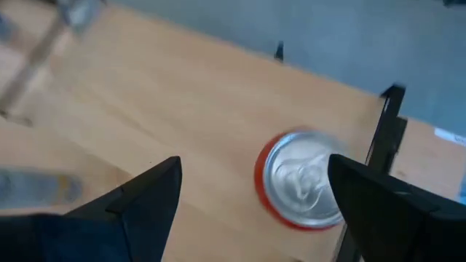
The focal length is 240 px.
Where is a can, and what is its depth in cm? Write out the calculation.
Pixel: (295, 193)
Edges: (297, 228), (299, 130)
Size in pixels = √((299 − 297)² + (228 − 130)²) = 98 px
True size ≈ 10.2 cm
Depth = focal length × true size / size in pixels = 240 × 10.2 / 98 = 25.0 cm
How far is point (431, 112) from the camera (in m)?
1.21
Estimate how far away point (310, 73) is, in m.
0.28
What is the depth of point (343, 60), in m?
1.33
